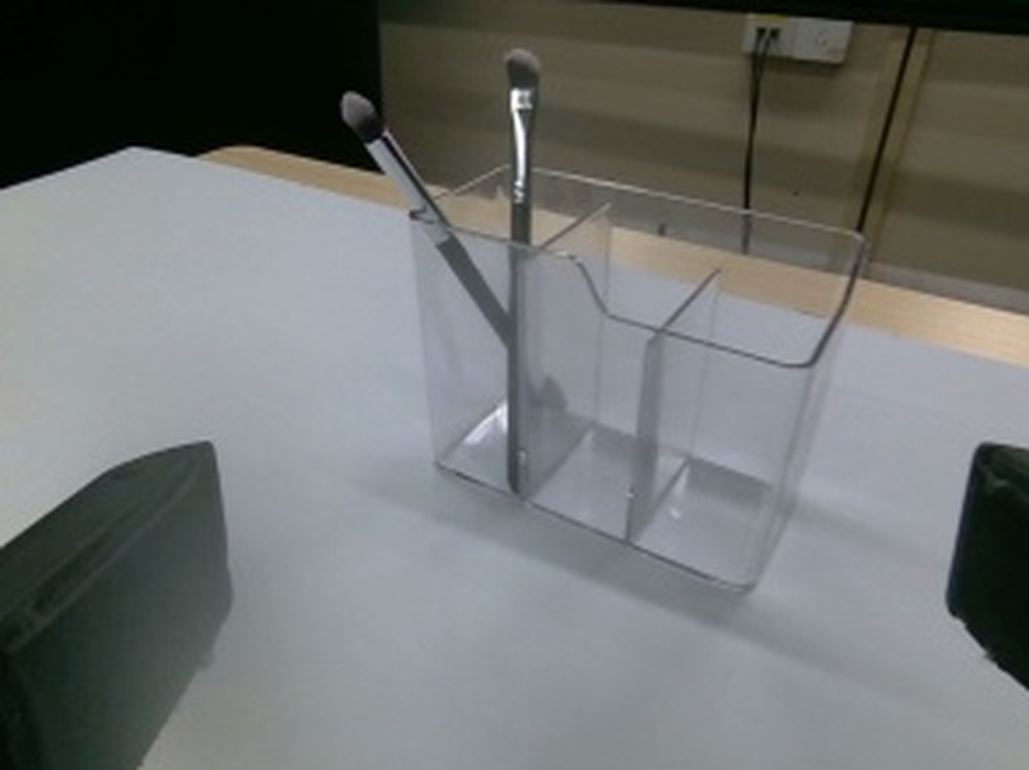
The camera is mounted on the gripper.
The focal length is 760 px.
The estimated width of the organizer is 12 centimetres.
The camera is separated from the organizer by 21 centimetres.
